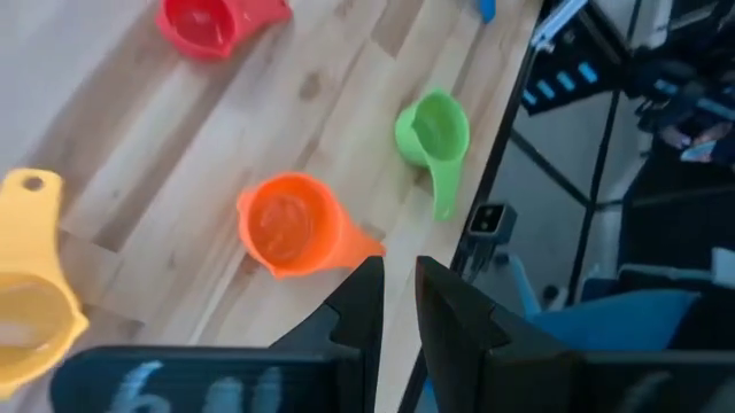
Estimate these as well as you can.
Which edge of the photo, left or right, is the red plastic cup located at (204, 26) nearer to?
[a] left [b] right
-> a
If the camera were rotated 180 degrees about its viewing axis, would the red plastic cup located at (204, 26) appear to the right of the gripper?
[a] no [b] yes
-> b
Sweeping a sheet leftward across the whole view, which ends up covered first: the orange cup located at (302, 236) or the green cup located at (432, 124)?
[a] the green cup [b] the orange cup
-> a
Turning the picture a quarter turn clockwise, is the green cup located at (432, 124) then above or below the orange cup located at (302, 236)?
[a] above [b] below
-> b
Zoomed in at the bottom of this image and scrolling up, which of the yellow cup located at (44, 322) or the red plastic cup located at (204, 26) comes into view first?
[a] the yellow cup [b] the red plastic cup
-> a
